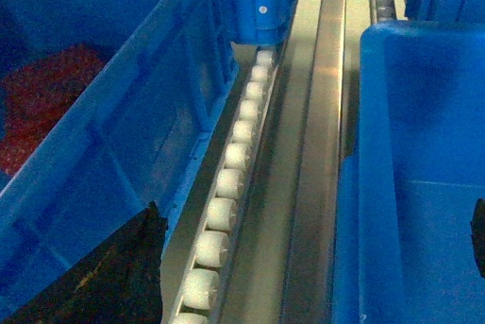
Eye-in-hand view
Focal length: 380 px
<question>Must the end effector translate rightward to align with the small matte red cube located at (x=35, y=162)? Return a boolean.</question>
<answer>I don't see the small matte red cube anywhere in the frame.</answer>
